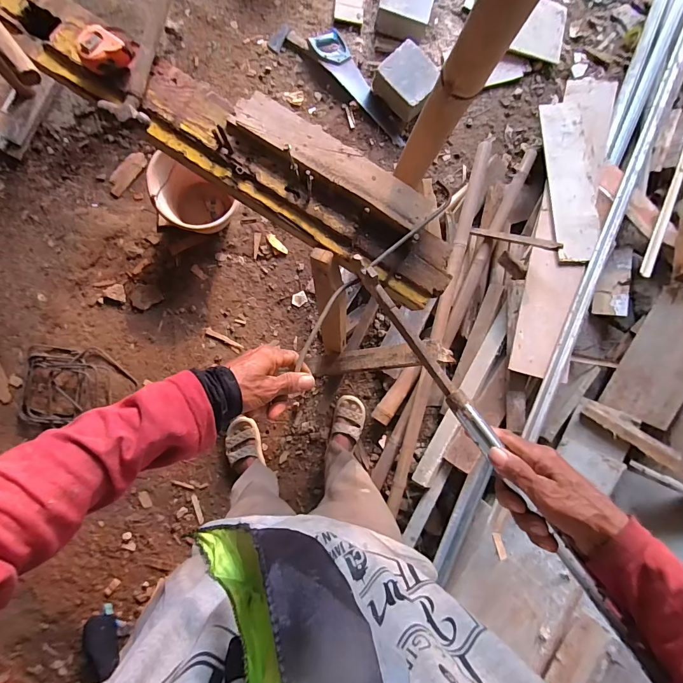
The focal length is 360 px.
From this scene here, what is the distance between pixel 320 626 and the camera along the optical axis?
112 millimetres

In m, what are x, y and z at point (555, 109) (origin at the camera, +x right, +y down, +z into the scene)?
(0.867, -0.941, 1.452)

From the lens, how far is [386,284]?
1.857 feet

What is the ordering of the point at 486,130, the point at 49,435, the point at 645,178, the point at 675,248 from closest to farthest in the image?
the point at 49,435 < the point at 675,248 < the point at 645,178 < the point at 486,130

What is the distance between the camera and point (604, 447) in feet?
3.883

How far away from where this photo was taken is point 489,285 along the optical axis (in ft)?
4.495

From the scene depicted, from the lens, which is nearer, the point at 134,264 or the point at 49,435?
the point at 49,435

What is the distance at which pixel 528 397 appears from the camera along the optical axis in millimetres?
1199

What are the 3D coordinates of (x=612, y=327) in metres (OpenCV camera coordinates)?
(1.013, -0.051, 1.340)

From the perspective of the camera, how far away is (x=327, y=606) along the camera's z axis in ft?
0.383

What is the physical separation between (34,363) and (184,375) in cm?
128.7

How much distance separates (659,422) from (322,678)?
4.846 ft

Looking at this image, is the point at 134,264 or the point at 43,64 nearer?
the point at 43,64

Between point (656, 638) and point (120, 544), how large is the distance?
1548 millimetres

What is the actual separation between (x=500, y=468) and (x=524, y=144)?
1.673m

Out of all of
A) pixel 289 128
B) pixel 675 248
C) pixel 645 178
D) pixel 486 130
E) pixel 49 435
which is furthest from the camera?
pixel 486 130

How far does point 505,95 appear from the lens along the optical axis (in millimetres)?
1593

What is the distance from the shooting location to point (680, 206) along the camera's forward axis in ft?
4.193

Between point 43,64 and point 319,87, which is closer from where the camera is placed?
point 43,64

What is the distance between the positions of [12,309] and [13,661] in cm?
123.8

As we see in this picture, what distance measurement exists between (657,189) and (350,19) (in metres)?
1.434

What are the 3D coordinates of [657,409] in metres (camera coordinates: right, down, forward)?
(1.019, 0.219, 1.157)

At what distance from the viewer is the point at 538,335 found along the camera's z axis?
46.90 inches
